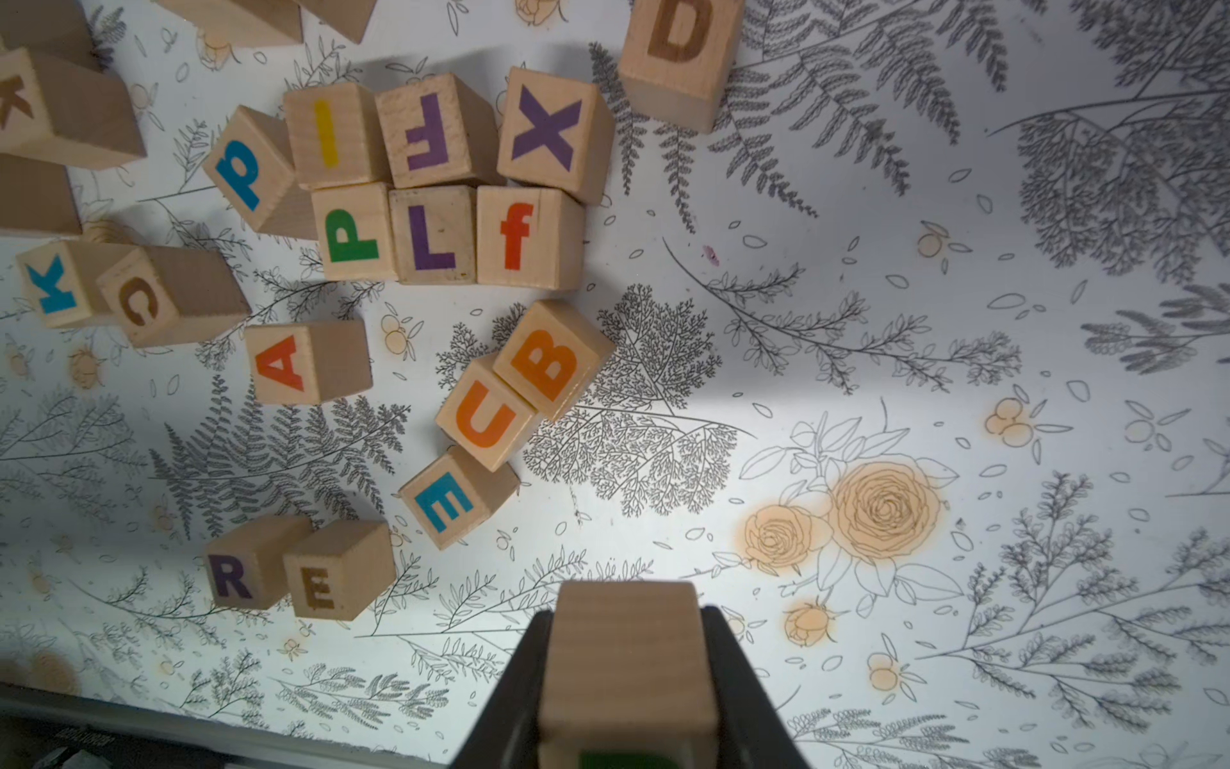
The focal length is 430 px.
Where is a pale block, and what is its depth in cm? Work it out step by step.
Pixel: (484, 418)
Endpoints: (458, 383), (524, 442)
Size in pixels = √((524 - 458)² + (442 - 383)²) = 89 px
Real size ≈ 3.2 cm
Distance from the camera = focal length × real size / size in pixels = 430 × 3.2 / 89 = 15.5 cm
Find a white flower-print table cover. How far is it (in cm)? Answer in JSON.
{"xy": [899, 428], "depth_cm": 16.2}
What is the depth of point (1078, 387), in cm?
15.0
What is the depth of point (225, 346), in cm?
20.7
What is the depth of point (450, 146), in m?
0.141
